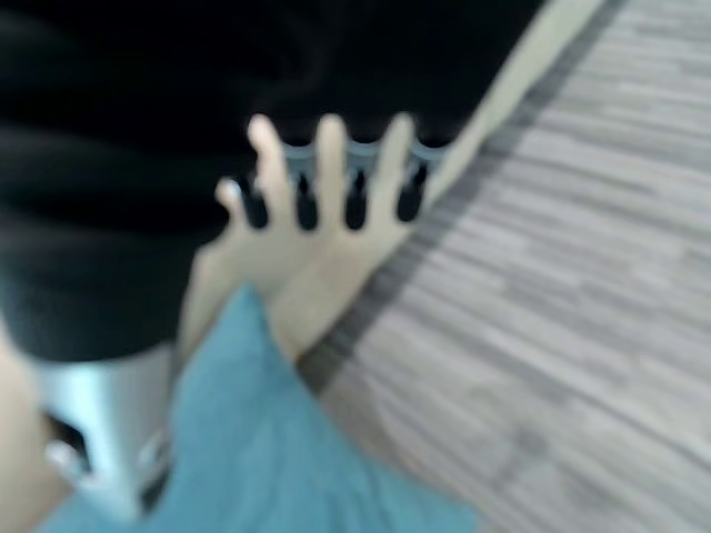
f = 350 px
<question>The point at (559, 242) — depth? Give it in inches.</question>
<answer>Roughly 24.5 in</answer>
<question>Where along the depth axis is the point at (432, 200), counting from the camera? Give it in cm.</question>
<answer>Roughly 75.1 cm</answer>
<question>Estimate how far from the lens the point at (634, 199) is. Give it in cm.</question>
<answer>Roughly 63.6 cm</answer>
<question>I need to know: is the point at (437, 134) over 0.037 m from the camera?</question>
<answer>Yes</answer>
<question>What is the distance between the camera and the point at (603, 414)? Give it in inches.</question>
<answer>Roughly 18.1 in</answer>
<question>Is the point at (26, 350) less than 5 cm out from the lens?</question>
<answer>No</answer>
